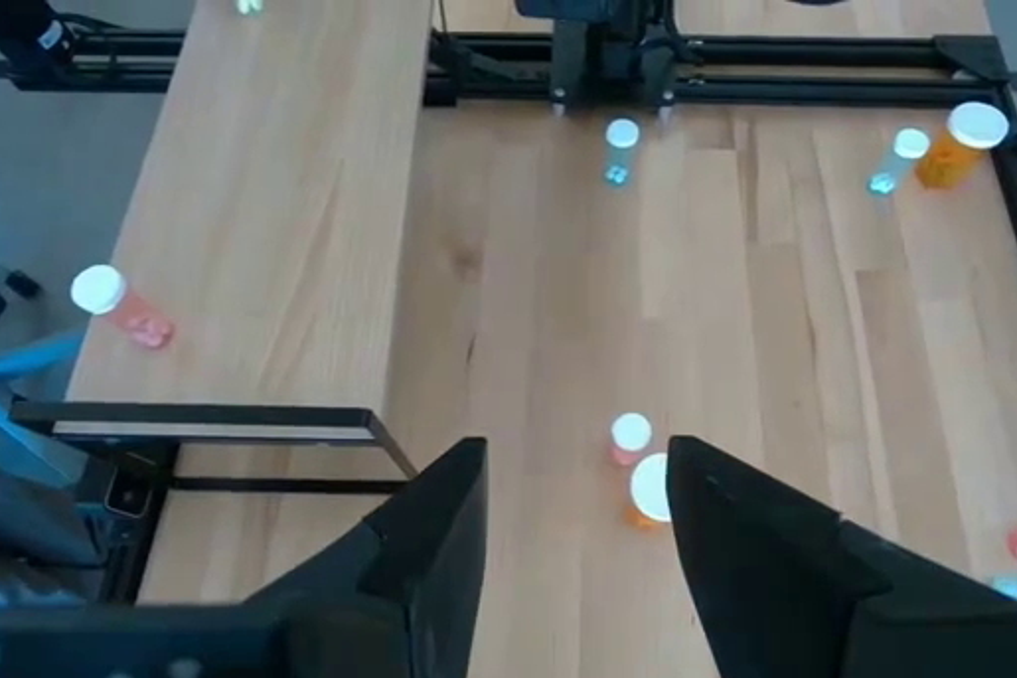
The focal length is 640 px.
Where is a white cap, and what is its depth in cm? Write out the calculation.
Pixel: (101, 285)
Edges: (80, 307), (116, 271)
Span in the image = √((116 - 80)² + (307 - 271)²) = 51 px
Actual span ≈ 2.7 cm
Depth = focal length · actual span / span in the image = 640 · 2.7 / 51 = 33.9 cm
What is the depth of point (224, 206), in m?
0.443
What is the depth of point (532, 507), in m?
0.498
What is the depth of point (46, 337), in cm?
152.2
